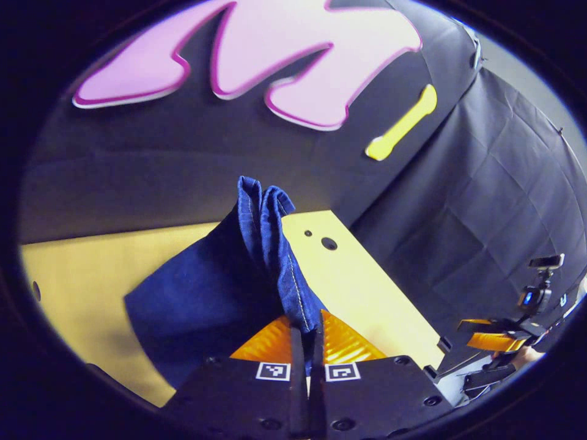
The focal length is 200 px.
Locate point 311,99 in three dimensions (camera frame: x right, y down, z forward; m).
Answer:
(0.018, -0.162, 0.189)

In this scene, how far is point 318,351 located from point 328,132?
11.88 inches

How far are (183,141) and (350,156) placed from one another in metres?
0.32

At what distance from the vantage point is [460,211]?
2.028 feet

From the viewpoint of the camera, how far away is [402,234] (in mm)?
786

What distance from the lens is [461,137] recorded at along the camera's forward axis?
51.1cm

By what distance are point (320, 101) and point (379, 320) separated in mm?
539

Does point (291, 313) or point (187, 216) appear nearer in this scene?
point (291, 313)

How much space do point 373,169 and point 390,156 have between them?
70mm

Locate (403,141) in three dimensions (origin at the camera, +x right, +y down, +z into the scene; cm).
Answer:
(29.3, -24.5, 42.8)

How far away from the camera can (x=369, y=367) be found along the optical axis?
0.05 m

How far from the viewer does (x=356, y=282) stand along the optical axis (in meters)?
0.48

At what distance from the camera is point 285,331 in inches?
3.88

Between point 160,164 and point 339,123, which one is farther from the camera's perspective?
point 339,123

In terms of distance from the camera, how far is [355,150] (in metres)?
0.36

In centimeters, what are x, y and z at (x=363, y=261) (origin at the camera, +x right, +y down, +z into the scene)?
(22.1, 15.2, 58.0)

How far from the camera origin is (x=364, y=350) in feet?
0.24

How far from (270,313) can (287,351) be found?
0.222 ft

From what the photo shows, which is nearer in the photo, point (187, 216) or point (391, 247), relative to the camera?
point (187, 216)

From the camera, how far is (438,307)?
71.5 cm

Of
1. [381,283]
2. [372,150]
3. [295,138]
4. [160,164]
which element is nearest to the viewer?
[160,164]

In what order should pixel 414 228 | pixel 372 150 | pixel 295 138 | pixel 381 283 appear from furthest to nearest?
pixel 414 228, pixel 381 283, pixel 372 150, pixel 295 138

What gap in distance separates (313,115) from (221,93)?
0.12 m
